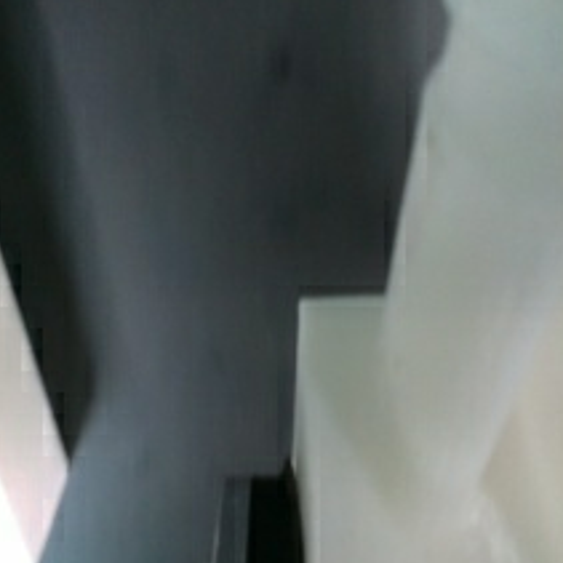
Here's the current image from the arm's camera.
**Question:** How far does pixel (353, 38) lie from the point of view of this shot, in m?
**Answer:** 0.135 metres

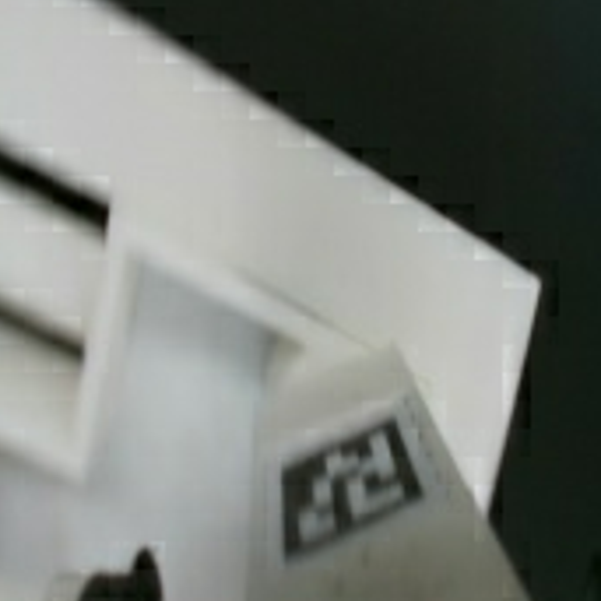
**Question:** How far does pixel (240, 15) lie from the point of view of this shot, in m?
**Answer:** 0.140 metres

